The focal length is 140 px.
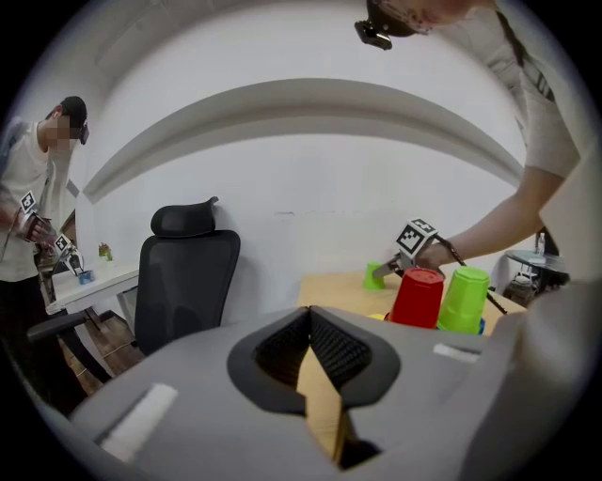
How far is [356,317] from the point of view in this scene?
0.089m

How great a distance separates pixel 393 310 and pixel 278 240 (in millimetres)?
490

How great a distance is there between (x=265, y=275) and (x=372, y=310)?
17.62 inches

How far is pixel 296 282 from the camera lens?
598mm

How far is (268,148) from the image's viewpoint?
1.770 ft

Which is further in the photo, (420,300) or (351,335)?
(420,300)

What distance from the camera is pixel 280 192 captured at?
56.0cm

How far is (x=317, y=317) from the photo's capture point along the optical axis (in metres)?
0.096

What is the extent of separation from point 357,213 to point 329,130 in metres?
0.389

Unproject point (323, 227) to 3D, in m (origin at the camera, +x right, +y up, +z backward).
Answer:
(0.086, 0.046, -0.569)

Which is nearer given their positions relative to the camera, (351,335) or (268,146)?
(351,335)

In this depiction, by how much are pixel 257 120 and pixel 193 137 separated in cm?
36.7

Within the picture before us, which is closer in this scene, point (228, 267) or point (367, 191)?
point (228, 267)

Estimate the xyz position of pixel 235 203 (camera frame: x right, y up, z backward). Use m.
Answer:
(-0.288, 0.155, -0.571)

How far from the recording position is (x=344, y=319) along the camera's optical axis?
84 millimetres

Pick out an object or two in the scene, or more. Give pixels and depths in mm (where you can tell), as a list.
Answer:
- black office chair (183, 273): 410 mm
- person (37, 197)

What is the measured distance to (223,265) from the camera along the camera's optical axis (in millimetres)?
421

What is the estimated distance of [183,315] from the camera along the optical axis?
1.149 ft
